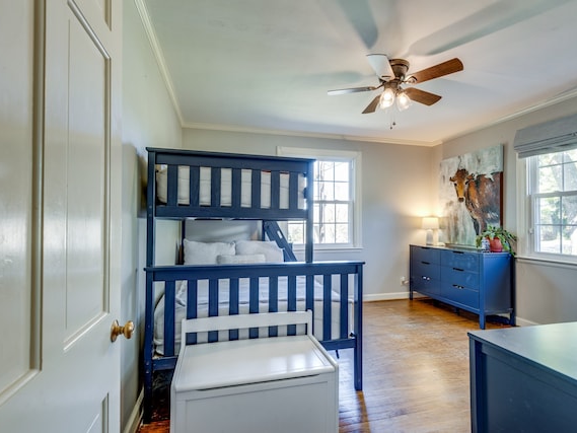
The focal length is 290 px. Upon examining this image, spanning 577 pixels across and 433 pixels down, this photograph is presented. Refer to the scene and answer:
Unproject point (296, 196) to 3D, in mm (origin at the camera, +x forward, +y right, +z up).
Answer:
(2149, 59, 149)

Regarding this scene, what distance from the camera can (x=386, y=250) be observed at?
15.2ft

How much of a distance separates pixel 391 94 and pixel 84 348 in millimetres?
2509

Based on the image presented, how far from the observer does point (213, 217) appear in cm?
199

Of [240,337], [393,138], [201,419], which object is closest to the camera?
[201,419]

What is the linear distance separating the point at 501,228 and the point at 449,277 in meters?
0.85

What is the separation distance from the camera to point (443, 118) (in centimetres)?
369

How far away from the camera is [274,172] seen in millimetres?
2099

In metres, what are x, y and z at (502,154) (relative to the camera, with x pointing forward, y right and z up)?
(3.62, 2.62, 0.76)

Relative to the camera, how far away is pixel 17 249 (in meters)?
0.49

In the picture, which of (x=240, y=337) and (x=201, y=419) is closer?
(x=201, y=419)

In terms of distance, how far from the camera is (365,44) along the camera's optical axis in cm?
213

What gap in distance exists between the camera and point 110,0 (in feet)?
2.98

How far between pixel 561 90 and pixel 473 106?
0.73m

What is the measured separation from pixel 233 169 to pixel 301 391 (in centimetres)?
139

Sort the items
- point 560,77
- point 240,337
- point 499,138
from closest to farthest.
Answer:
point 240,337 → point 560,77 → point 499,138

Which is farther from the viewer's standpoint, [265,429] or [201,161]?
[201,161]

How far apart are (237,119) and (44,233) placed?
11.5ft

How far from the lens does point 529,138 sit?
129 inches

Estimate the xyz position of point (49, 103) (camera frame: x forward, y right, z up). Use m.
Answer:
(0.57, -0.46, 0.22)

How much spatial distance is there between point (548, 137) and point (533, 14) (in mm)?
1783

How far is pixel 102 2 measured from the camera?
87cm

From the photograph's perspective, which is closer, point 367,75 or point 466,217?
point 367,75
